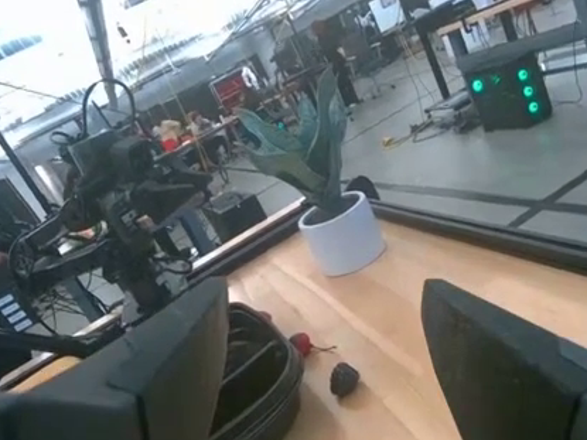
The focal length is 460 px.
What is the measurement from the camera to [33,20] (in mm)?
4086

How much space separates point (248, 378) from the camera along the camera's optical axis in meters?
0.426

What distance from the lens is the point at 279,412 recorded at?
0.348 metres

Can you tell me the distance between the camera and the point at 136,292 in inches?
29.65

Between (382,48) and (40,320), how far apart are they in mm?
4141

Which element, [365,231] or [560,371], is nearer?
[560,371]

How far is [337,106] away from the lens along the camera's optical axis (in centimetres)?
53.2

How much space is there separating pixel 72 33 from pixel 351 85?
272.5 centimetres

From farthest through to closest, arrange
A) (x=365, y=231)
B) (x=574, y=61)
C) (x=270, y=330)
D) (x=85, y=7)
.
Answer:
1. (x=85, y=7)
2. (x=574, y=61)
3. (x=365, y=231)
4. (x=270, y=330)

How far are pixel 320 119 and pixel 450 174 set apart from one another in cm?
282.5

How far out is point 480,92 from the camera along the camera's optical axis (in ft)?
11.392

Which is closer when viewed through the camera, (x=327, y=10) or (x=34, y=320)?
(x=34, y=320)

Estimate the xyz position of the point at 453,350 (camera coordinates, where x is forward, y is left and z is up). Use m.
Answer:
(0.090, -0.031, -0.026)

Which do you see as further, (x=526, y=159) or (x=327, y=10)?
(x=327, y=10)

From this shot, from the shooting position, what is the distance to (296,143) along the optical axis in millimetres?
551

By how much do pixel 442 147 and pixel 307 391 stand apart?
3602mm

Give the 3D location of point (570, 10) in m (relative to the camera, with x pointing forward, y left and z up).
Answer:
(3.099, -1.868, 1.410)

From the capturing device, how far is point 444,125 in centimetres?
413.3

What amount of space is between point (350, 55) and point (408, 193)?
2.177 meters

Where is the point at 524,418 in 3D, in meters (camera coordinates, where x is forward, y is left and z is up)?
(0.068, -0.035, -0.030)

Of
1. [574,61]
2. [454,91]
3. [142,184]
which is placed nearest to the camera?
[142,184]

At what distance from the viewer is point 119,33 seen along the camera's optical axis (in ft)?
14.110

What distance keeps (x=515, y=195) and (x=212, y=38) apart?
129.09 inches
